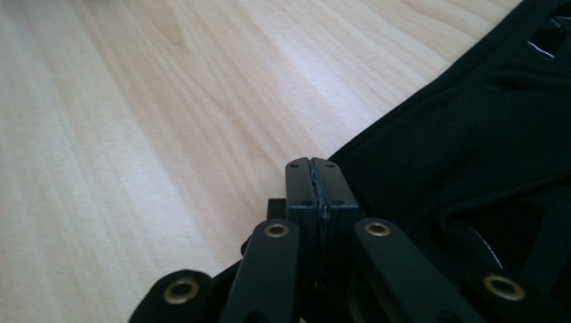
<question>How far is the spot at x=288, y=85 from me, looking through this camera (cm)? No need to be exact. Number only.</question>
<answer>14</answer>
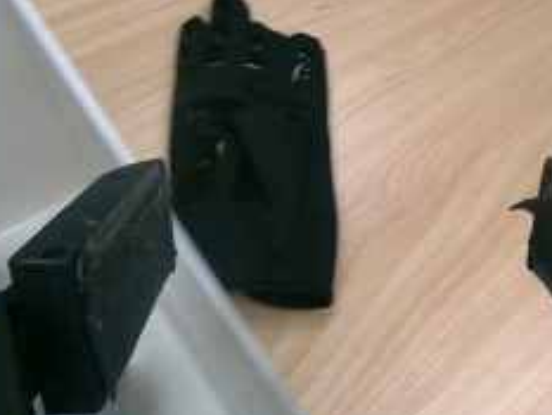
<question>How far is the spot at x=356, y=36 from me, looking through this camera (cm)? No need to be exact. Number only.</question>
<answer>36</answer>
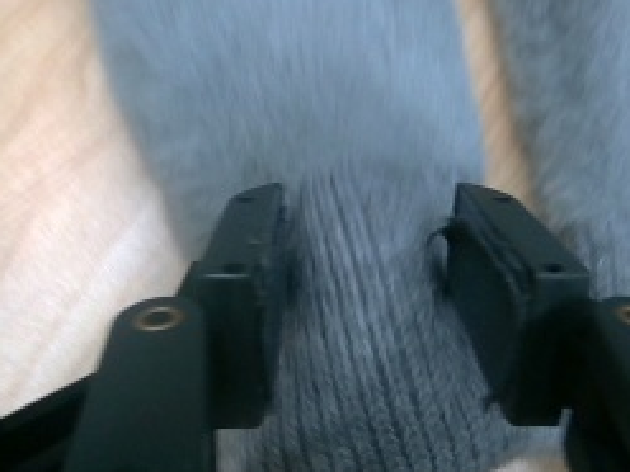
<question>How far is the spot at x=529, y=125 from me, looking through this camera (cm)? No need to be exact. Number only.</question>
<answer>16</answer>
